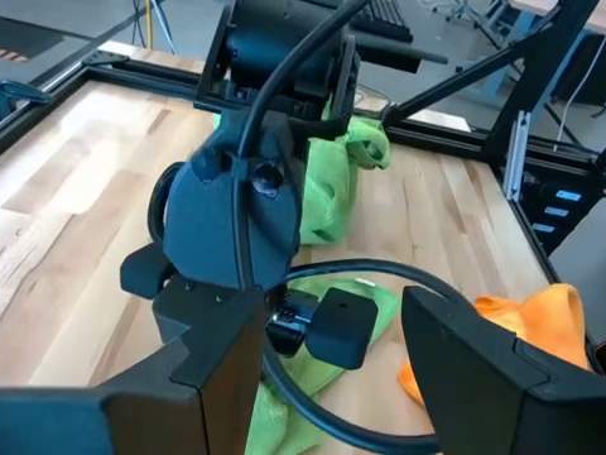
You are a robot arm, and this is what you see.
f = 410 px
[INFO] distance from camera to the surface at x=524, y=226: 63.0 centimetres
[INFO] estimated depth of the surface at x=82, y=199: 48.1 centimetres
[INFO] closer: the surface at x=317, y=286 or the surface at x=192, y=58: the surface at x=317, y=286
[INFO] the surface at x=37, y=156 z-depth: 52.0 centimetres
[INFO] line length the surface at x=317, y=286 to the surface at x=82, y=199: 29.6 centimetres
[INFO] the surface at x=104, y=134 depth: 58.5 centimetres
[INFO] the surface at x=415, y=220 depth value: 58.5 centimetres
